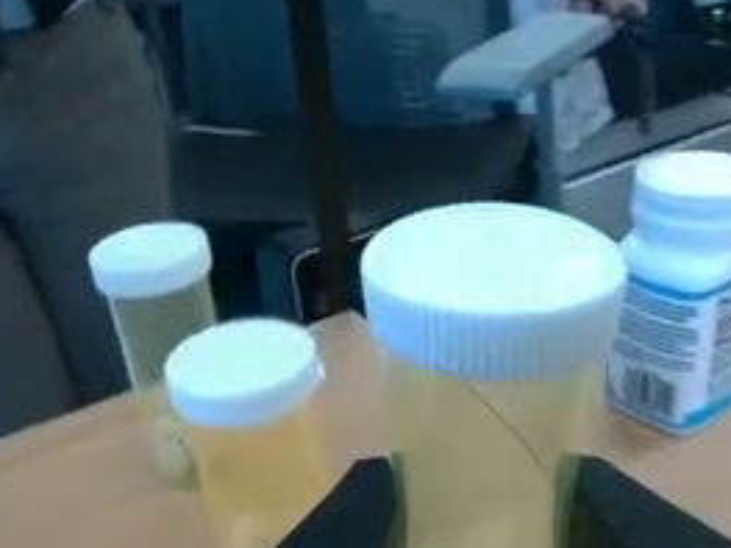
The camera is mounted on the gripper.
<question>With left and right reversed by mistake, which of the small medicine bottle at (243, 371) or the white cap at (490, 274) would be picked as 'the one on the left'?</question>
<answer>the white cap</answer>
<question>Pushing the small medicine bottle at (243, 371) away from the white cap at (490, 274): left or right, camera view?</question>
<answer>left</answer>
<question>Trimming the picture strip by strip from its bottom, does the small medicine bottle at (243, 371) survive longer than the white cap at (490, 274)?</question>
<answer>no</answer>
